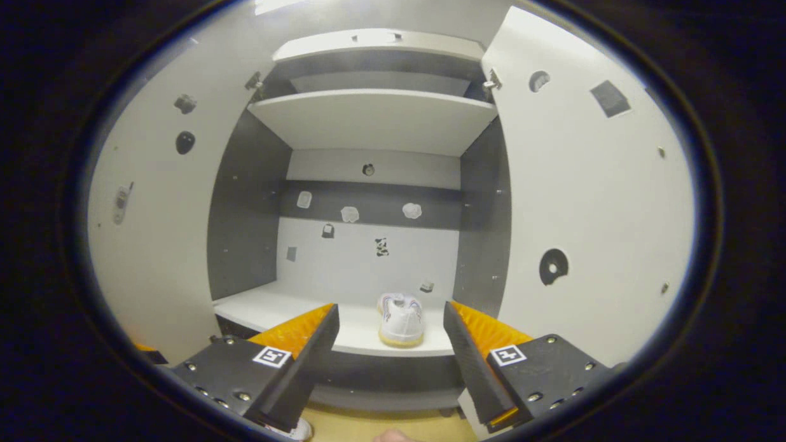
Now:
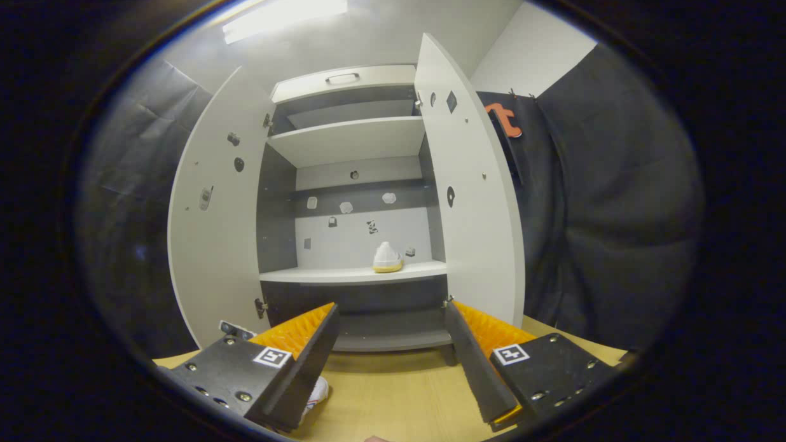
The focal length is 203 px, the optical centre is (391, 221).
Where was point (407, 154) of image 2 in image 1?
[447, 153]
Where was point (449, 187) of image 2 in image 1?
[546, 244]
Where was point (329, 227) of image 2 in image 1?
[322, 237]
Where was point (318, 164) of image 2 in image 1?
[322, 147]
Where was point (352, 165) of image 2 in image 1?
[368, 156]
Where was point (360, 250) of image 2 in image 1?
[360, 276]
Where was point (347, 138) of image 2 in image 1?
[369, 115]
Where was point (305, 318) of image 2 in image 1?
on the gripper
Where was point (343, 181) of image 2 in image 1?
[351, 176]
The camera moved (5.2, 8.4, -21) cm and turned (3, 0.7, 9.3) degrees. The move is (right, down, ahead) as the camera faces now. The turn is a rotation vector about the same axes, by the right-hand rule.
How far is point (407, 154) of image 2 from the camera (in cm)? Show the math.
Same point in image 1: (447, 153)
Lens distortion: too large to triangulate
Depth ~ 75.6 cm
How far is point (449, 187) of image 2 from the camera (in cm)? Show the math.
Same point in image 1: (546, 244)
Lens distortion: too large to triangulate
Depth ~ 37.9 cm
